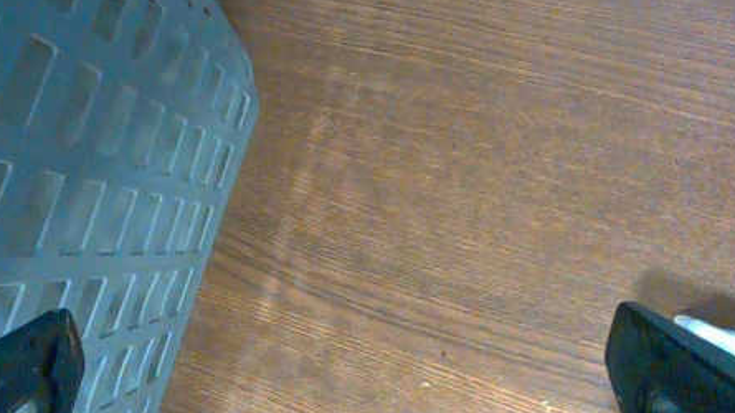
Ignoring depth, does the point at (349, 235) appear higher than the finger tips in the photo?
yes

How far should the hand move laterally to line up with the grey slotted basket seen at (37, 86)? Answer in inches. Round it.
left: 4 in

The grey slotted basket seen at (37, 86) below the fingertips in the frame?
no

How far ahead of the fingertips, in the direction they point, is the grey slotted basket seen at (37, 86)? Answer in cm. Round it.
approximately 8 cm

